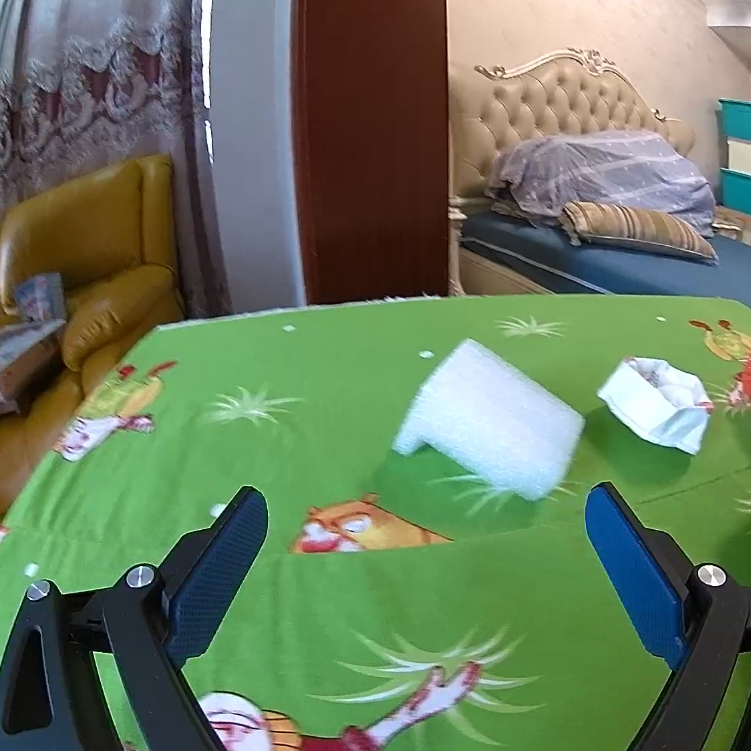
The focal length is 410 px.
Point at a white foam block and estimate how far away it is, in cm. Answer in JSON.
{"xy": [490, 418], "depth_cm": 20.0}
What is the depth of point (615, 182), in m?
1.54
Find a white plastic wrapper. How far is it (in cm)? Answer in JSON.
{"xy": [665, 403], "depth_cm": 21.2}
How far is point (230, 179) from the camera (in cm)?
116.3
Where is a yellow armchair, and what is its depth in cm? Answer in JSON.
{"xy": [100, 228], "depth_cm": 99.4}
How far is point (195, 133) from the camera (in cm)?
118.6
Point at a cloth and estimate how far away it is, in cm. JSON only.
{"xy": [290, 403], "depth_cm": 28.6}
